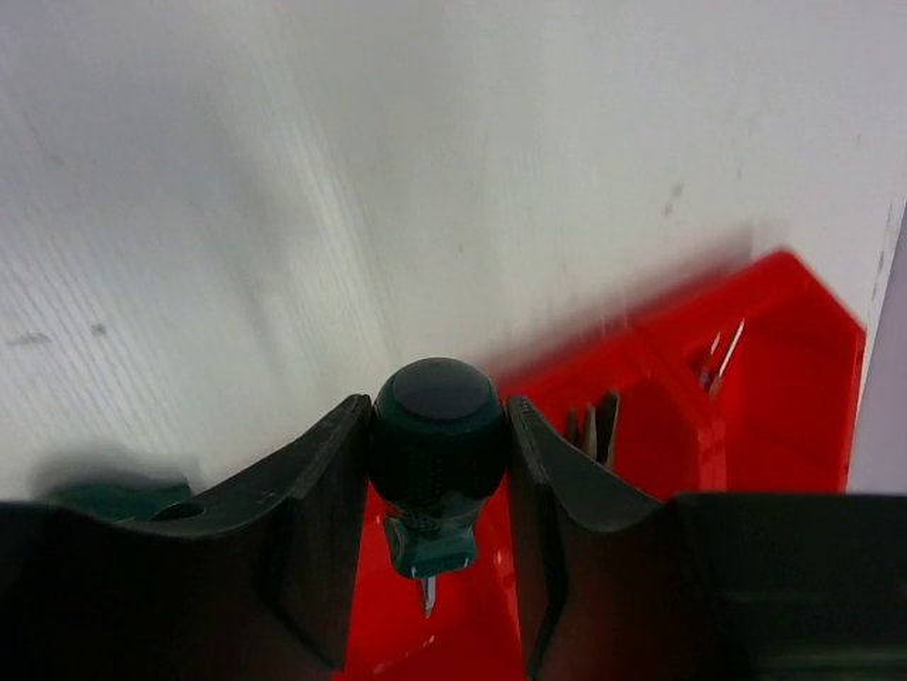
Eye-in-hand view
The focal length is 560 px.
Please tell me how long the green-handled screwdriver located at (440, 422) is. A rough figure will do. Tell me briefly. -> The actual length of the green-handled screwdriver located at (440, 422) is close to 6 centimeters.
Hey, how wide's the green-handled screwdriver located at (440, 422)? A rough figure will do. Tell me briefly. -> To fit around the green-handled screwdriver located at (440, 422), the fingers should spread 3 centimeters.
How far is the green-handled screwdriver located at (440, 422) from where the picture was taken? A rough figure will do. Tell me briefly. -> The green-handled screwdriver located at (440, 422) has a depth from the camera of 12 centimeters.
